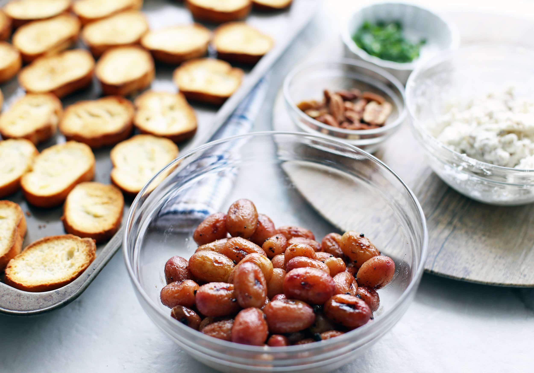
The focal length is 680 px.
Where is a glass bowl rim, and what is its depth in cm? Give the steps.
Location: (286, 348)
Endpoints: (122, 248), (425, 259)
Apparent size = sqrt((425 - 122)^2 + (259 - 248)^2) = 303 px
Actual size ≈ 16.3 cm
Distance from the camera = focal length * actual size / apparent size = 680 * 16.3 / 303 = 36.6 cm
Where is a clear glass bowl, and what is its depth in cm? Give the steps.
Location: (342, 80)
Endpoints: (284, 84), (406, 112)
Apparent size = sqrt((406 - 284)^2 + (112 - 84)^2) = 125 px
Actual size ≈ 11.1 cm
Distance from the camera = focal length * actual size / apparent size = 680 * 11.1 / 125 = 60.4 cm
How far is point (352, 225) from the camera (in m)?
0.48
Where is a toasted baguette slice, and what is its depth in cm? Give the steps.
Location: (49, 263)
Endpoints: (5, 280), (95, 246)
Apparent size = sqrt((95 - 5)^2 + (280 - 246)^2) = 96 px
Actual size ≈ 6.4 cm
Distance from the camera = focal length * actual size / apparent size = 680 * 6.4 / 96 = 45.3 cm
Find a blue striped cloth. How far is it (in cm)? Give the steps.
Location: (213, 181)
Endpoints: (175, 231), (267, 76)
Apparent size = sqrt((267 - 175)^2 + (231 - 76)^2) = 180 px
Actual size ≈ 12.8 cm
Distance from the camera = focal length * actual size / apparent size = 680 * 12.8 / 180 = 48.4 cm
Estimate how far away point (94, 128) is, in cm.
55.0
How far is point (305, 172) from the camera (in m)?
0.51
